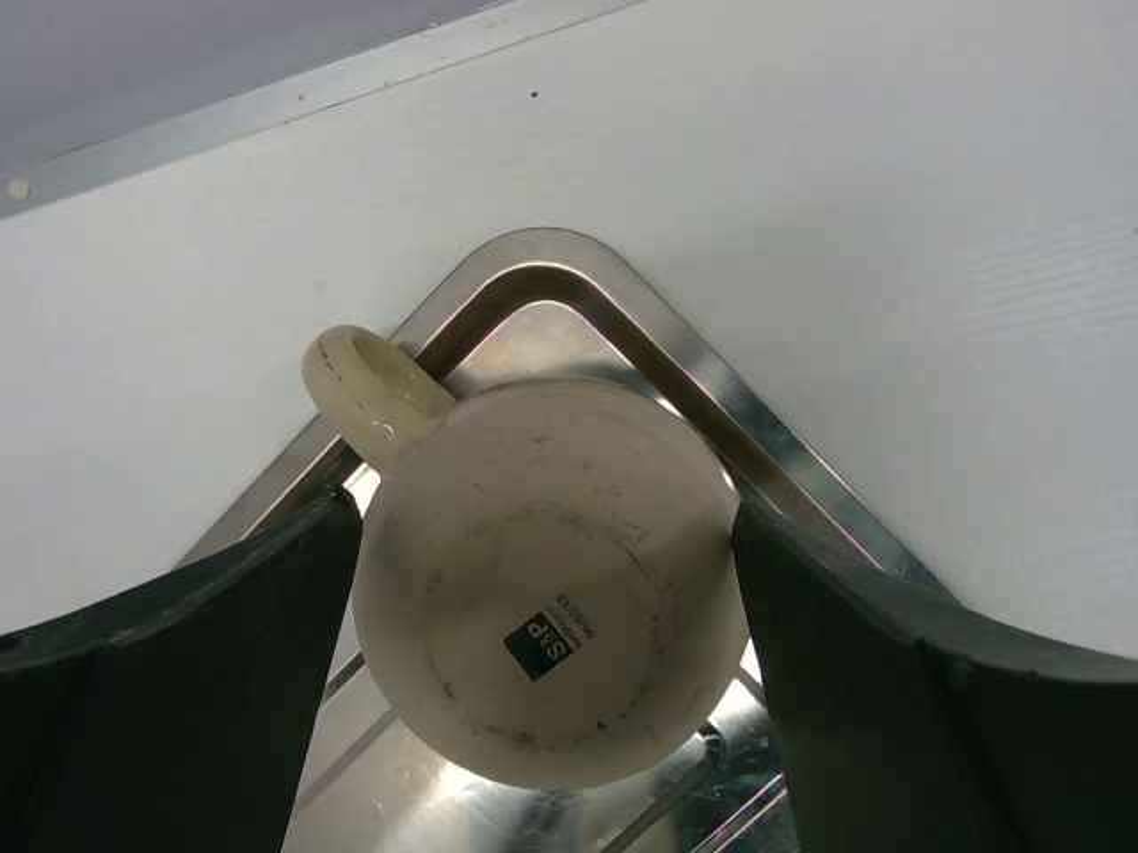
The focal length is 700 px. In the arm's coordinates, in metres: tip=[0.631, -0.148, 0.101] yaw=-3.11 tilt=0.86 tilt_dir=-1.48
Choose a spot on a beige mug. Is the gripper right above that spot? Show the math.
Beige mug: at (552, 622)
Where the gripper would land: (541, 514)
Gap right in the image ≈ 0.003 m
Gap up in the image ≈ -0.020 m
Image right, in the arm's axes = (cos(yaw), sin(yaw)) = (cos(-3.11), sin(-3.11)) = (-1.000, -0.032)
Image up, in the arm's axes = (-sin(yaw), cos(yaw)) = (0.032, -1.000)
Move = gap right × image right + gap up × image up = 0.003 × (-1.000, -0.032) + (-0.020) × (0.032, -1.000) = (-0.004, 0.020) m
Target = tip + move = (0.631, -0.148) + (-0.004, 0.020) = (0.627, -0.128) m
Distance to move = √((-0.004)² + 0.020²) = 0.02040 m
Lined up (within 0.02 m)? 0.02040 ≥ 0.02, so no
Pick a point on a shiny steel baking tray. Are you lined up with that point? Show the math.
Shiny steel baking tray: at (543, 302)
Where the gripper would land: (541, 514)
Gap right in the image ≈ -0.008 m
Gap up in the image ≈ 0.056 m
Image right, in the arm's axes = (cos(yaw), sin(yaw)) = (cos(-3.11), sin(-3.11)) = (-1.000, -0.032)
Image up, in the arm's axes = (-sin(yaw), cos(yaw)) = (0.032, -1.000)
Move = gap right × image right + gap up × image up = -0.008 × (-1.000, -0.032) + 0.056 × (0.032, -1.000) = (0.010, -0.056) m
Target = tip + move = (0.631, -0.148) + (0.010, -0.056) = (0.641, -0.204) m
Distance to move = √(0.010² + (-0.056)²) = 0.057 m
Lined up (within 0.02 m)? 0.057 ≥ 0.02, so no
